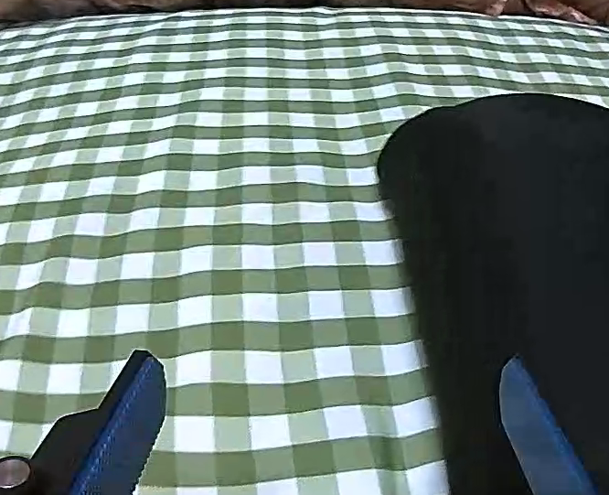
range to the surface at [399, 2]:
49 centimetres.
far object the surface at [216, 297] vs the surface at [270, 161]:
The surface at [270, 161].
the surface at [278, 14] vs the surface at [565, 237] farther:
The surface at [278, 14].
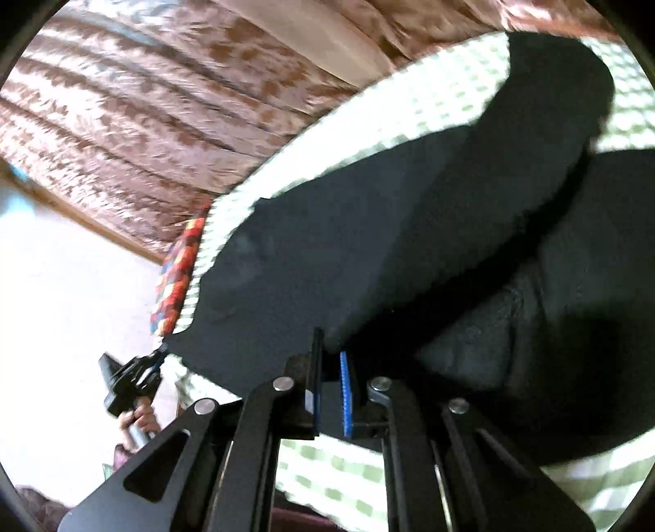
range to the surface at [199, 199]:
75 centimetres.
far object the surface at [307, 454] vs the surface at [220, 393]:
The surface at [220, 393].
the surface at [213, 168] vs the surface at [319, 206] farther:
The surface at [213, 168].
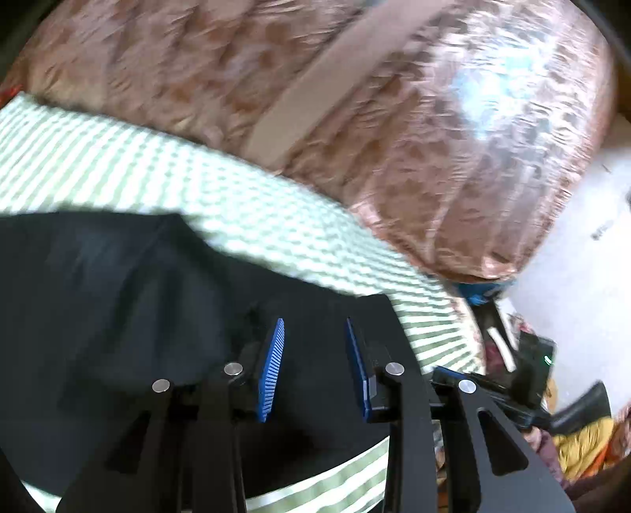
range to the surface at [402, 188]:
55 centimetres.
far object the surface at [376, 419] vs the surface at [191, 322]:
The surface at [191, 322].
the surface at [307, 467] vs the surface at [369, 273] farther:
The surface at [369, 273].
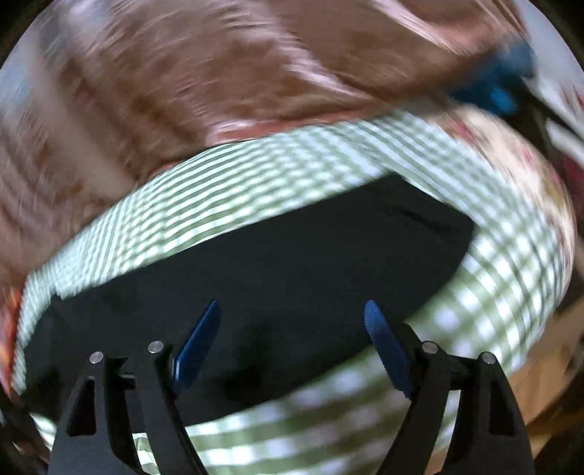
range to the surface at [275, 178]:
32 centimetres.
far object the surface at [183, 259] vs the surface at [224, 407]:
The surface at [183, 259].
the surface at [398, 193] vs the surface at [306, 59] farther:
The surface at [306, 59].
